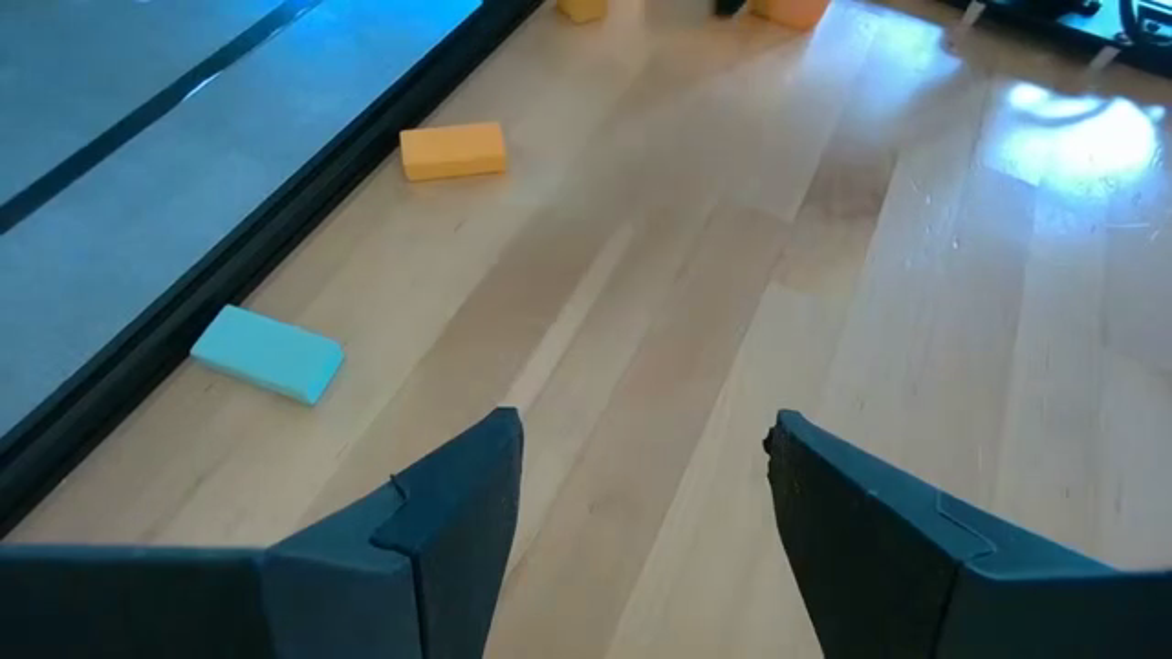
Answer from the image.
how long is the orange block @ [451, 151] about 2.4 in
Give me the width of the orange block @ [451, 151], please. about 1.3 in
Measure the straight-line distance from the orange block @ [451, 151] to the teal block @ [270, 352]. about 6.2 in
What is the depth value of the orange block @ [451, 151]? about 14.1 in
